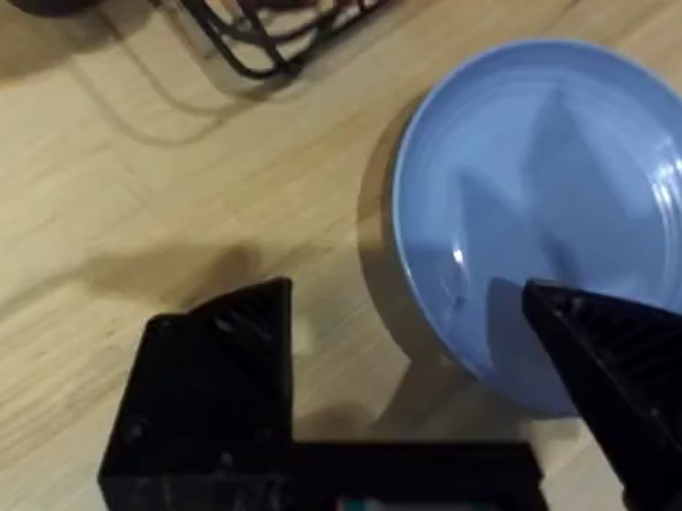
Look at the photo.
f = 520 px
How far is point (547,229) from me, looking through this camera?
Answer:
26.6 cm
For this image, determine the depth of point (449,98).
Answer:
25.0 cm
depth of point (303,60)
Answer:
25.1 cm
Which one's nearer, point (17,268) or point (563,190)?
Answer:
point (17,268)
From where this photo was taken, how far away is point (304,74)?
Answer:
25.3 cm
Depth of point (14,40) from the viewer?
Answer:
22.1 cm
